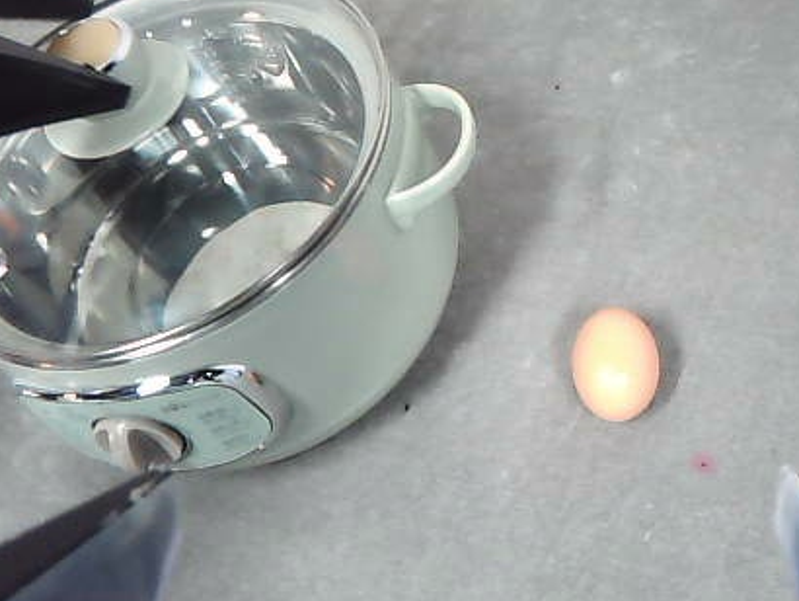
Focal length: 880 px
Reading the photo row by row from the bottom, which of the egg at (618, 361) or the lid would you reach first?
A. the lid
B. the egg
B. the egg
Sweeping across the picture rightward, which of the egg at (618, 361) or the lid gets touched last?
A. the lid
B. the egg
B. the egg
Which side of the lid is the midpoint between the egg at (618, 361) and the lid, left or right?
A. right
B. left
A. right
